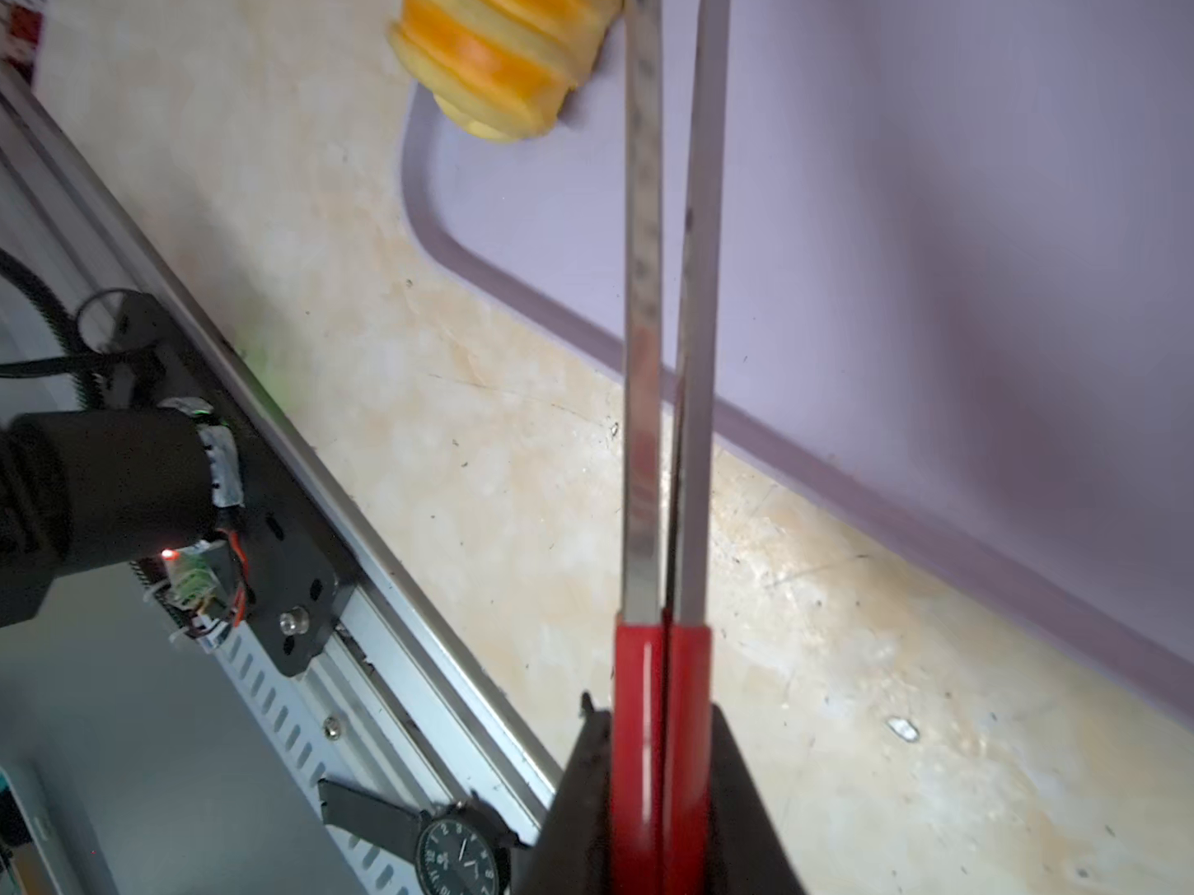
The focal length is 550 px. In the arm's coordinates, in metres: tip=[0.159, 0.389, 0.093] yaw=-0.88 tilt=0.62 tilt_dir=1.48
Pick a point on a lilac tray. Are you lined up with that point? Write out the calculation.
Lilac tray: pixel (1080, 234)
Where the gripper would land if it went straight down: (766, 607)
Error right in the picture ~ 0.072 m
Error up in the picture ~ 0.091 m
Picture right, in the arm's axes = (cos(yaw), sin(yaw)) = (cos(-0.88), sin(-0.88)) = (0.637, -0.771)
Picture up, in the arm's axes = (-sin(yaw), cos(yaw)) = (0.771, 0.637)
Move = error right * picture right + error up * picture up = 0.072 * (0.637, -0.771) + 0.091 * (0.771, 0.637) = (0.116, 0.002) m
Target = tip + move = (0.159, 0.389) + (0.116, 0.002) = (0.275, 0.391) m
Length of the move = sqrt(0.116**2 + 0.002**2) = 0.116 m
Lined up (within 0.02 m)? 0.116 >= 0.02, so no
